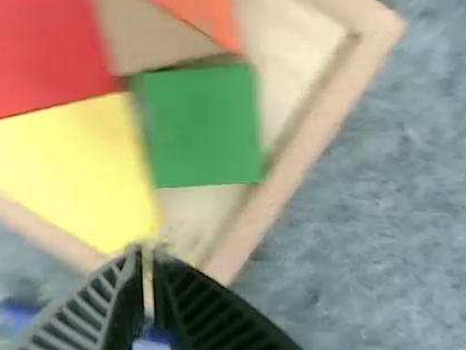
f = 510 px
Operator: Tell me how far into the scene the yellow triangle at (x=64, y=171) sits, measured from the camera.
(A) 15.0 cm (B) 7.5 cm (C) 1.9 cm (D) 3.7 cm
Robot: (A) 15.0 cm
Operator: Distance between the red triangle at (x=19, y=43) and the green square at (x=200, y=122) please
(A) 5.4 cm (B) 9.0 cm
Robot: (A) 5.4 cm
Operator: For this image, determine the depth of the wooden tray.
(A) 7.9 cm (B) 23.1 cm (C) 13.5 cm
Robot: (C) 13.5 cm
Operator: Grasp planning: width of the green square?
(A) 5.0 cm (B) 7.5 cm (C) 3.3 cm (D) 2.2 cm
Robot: (C) 3.3 cm
